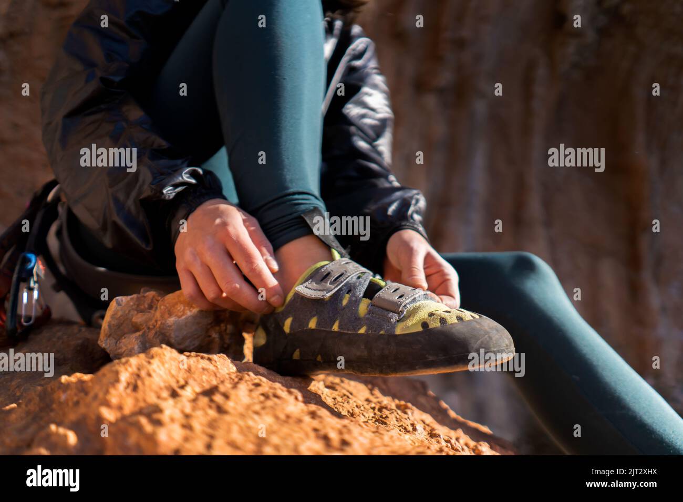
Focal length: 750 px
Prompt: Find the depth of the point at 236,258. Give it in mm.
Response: about 714 millimeters

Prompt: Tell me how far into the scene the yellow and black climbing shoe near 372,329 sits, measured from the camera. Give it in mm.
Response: about 680 millimeters

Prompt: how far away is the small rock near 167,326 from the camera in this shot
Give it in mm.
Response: about 763 millimeters

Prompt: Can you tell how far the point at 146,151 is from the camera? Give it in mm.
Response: about 783 millimeters

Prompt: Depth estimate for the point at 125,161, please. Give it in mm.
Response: about 782 millimeters

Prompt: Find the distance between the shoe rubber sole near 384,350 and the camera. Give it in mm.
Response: about 670 millimeters

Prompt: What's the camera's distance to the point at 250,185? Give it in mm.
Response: about 769 millimeters

